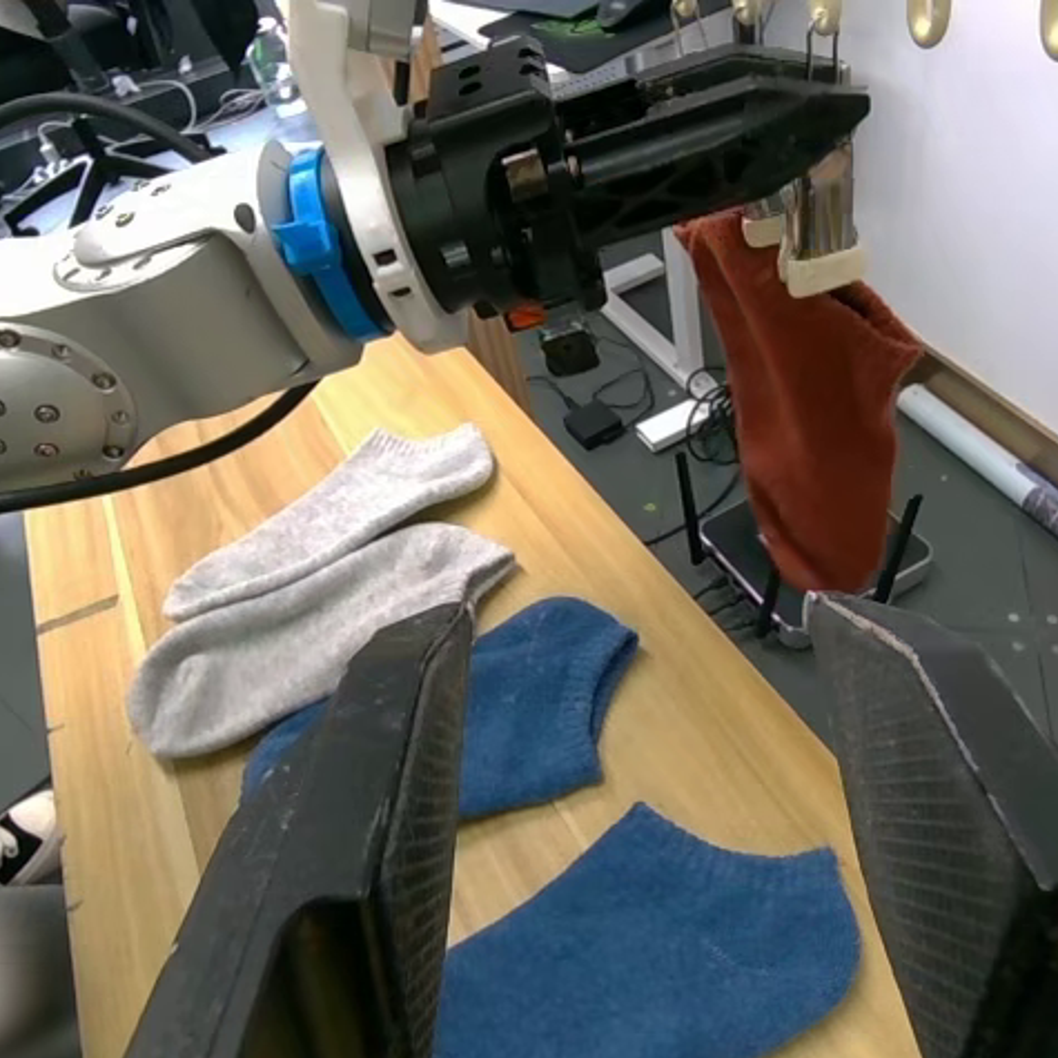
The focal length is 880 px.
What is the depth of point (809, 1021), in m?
0.27
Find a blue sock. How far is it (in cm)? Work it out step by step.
Pixel: (678, 952)
Opposite edges: (473, 936), (858, 936)
Size in the image = 858 − 473 = 385 px
Real size ≈ 13.2 cm
Depth = focal length × real size / size in the image = 880 × 13.2 / 385 = 30.2 cm
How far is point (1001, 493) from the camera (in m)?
1.21
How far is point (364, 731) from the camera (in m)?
0.07
